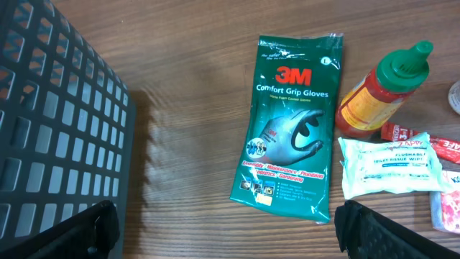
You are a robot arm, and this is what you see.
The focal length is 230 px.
- What's the sideways correction so the jaws line up with the green ribbed lid, in cm? Return JSON. Count left as positive.
- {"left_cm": -15.7}
- Camera distance of the green ribbed lid, in cm? Return JSON.
- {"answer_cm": 21.0}
- In this image, is the bottle near (369, 104) less than 15 centimetres from the tips of the fingers? Return JSON.
- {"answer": false}
- What is the distance that the fingertips are from the white packet near (397, 167), in cm? Return JSON.
- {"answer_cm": 29.3}
- From the end effector's own viewpoint, up or down to point at the green ribbed lid? Return JSON.
- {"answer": "up"}
